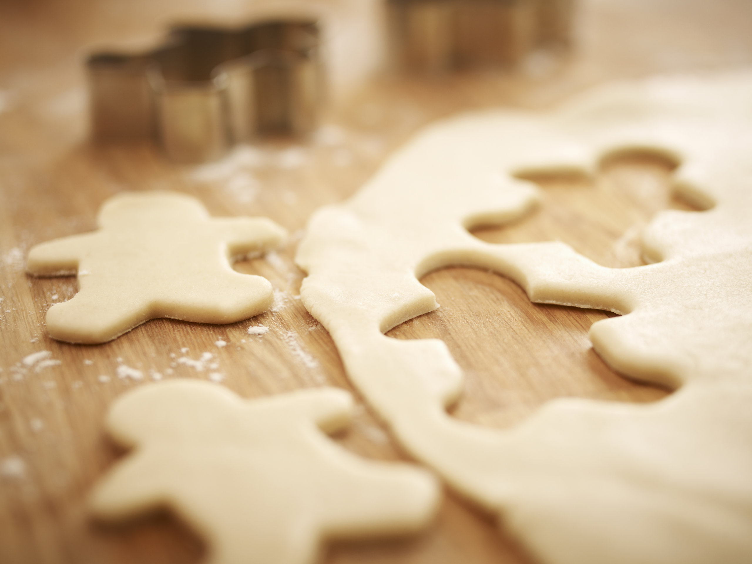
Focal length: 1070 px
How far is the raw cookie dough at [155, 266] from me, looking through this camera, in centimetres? Around 29.3 cm.
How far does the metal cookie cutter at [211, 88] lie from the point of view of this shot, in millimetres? Depth: 340 mm.
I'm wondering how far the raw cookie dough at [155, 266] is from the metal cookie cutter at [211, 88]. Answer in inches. 2.9 in
